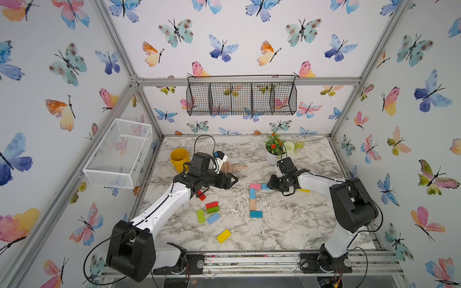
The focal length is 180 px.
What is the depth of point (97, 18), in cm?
71.8
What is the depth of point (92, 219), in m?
0.71
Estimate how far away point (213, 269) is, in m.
0.75
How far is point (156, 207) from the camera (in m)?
0.48
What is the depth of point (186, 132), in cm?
126.2
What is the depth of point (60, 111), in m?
0.60
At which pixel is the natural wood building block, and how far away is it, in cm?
(252, 202), 92.3 cm
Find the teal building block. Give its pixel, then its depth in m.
(253, 214), 0.896 m
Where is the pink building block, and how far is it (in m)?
(257, 186), 0.979 m
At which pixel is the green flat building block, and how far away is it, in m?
(213, 209), 0.887 m
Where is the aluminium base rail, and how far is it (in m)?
(286, 264), 0.767 m
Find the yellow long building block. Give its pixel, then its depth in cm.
(223, 237), 82.4 cm
